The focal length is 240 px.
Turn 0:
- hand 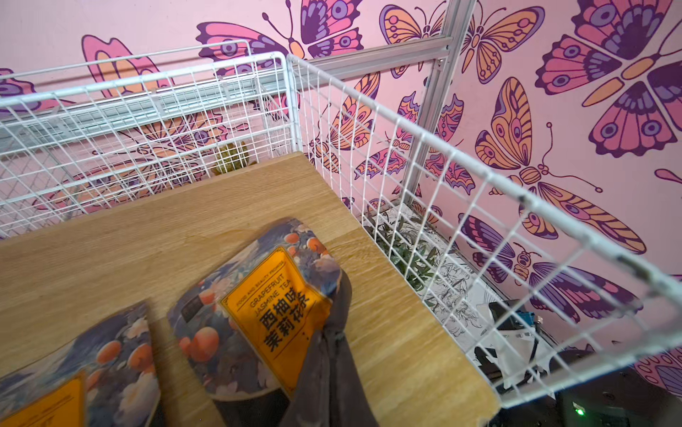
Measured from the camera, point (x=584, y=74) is 35 cm away.
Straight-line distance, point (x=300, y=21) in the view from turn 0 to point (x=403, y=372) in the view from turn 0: 44 cm.
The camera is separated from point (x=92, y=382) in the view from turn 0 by 9 cm.
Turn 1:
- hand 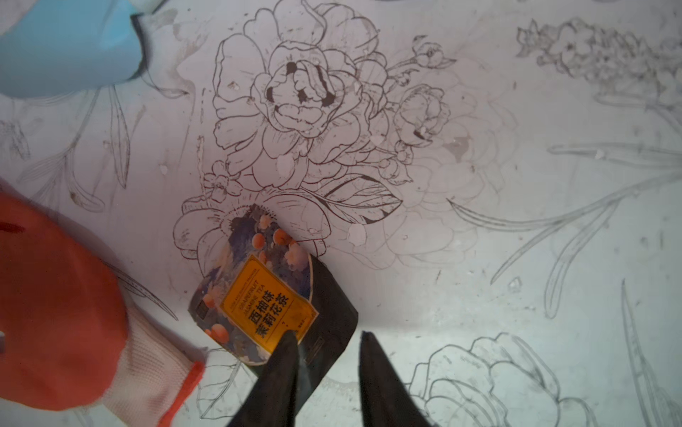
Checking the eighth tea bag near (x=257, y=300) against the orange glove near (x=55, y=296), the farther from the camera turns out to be the orange glove.
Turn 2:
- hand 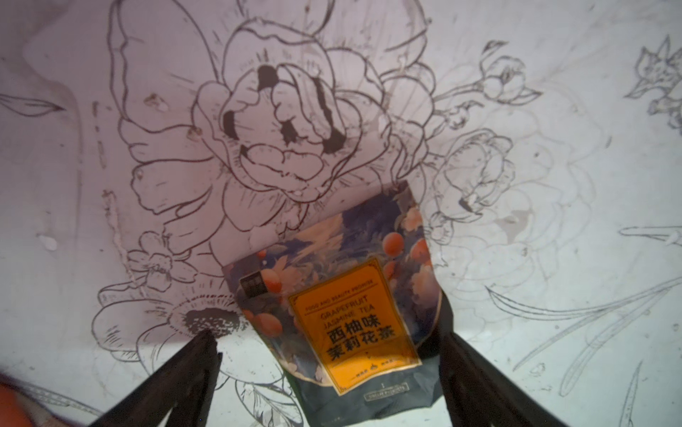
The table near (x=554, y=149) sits 9 cm from the camera.
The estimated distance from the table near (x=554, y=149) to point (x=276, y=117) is 10 cm.
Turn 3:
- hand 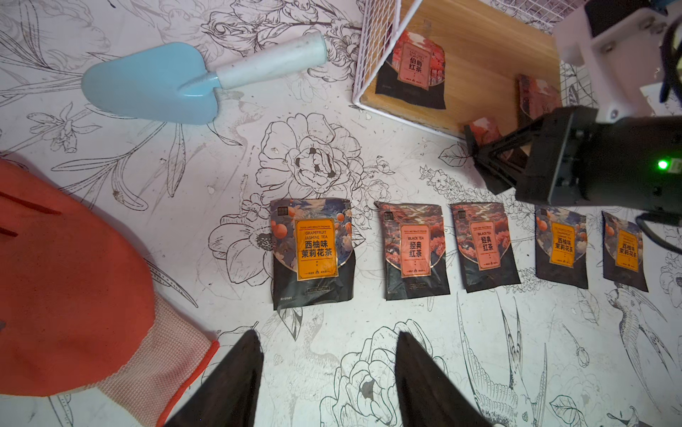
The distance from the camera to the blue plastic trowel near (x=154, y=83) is 20 cm.
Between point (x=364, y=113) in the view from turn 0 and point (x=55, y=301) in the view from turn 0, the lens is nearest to point (x=55, y=301) in the view from turn 0.
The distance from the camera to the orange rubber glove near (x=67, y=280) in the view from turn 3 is 16 cm.
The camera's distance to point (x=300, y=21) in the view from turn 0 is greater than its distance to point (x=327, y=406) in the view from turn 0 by 31 cm.
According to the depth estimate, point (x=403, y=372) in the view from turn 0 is 9 cm from the camera.
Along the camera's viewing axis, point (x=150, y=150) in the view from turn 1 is 15 cm out.
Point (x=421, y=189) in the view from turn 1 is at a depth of 13 cm.
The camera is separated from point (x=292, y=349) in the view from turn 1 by 9 cm.
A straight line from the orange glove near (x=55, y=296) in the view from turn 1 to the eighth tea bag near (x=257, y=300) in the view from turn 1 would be 15 cm long.
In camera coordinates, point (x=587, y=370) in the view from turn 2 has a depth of 12 cm.
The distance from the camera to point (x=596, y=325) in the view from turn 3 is 30 cm.
